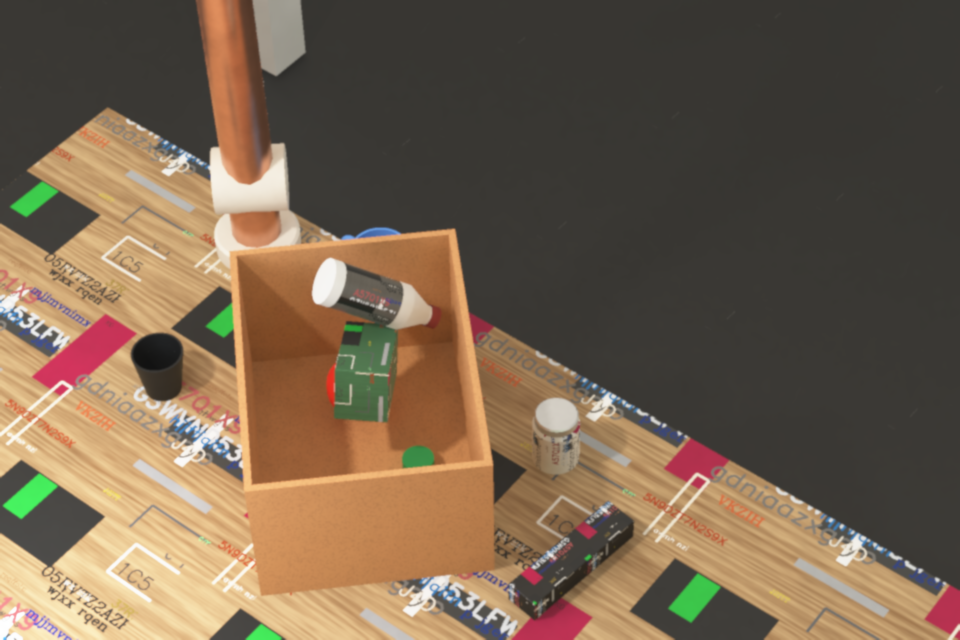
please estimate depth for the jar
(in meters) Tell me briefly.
Depth: 2.78 metres.
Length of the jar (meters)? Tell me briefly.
Approximately 0.10 metres.
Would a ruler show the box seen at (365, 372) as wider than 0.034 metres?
Yes
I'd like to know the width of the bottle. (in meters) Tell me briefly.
About 0.06 metres, judging by the image.
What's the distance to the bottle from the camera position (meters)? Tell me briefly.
2.75 metres.
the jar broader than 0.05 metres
Yes
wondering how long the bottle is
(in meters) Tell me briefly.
close to 0.18 metres
